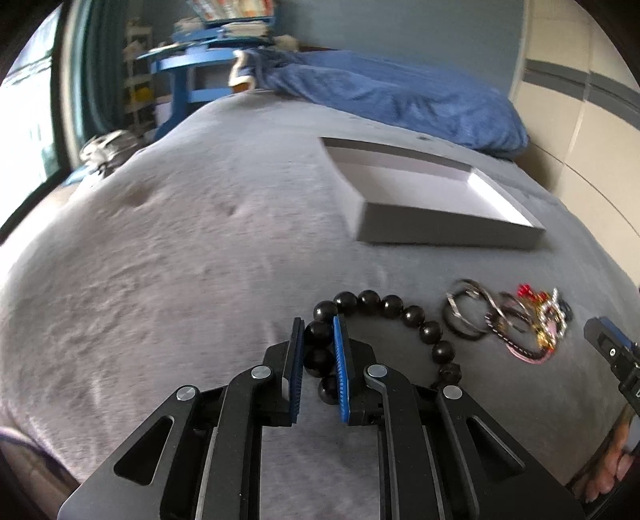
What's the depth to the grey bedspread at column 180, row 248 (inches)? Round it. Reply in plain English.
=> Around 6 inches.
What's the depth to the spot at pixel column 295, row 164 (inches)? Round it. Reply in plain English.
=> Around 12 inches.
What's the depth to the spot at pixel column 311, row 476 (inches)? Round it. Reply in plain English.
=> Around 3 inches.
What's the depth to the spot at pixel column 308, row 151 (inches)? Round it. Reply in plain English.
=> Around 14 inches.
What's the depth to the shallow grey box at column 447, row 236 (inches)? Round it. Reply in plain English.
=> Around 8 inches.
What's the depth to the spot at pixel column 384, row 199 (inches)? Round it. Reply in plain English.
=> Around 10 inches.
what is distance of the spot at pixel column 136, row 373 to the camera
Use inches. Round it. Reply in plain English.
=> Somewhere near 4 inches.
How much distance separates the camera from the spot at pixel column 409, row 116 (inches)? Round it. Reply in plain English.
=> Its depth is about 33 inches.
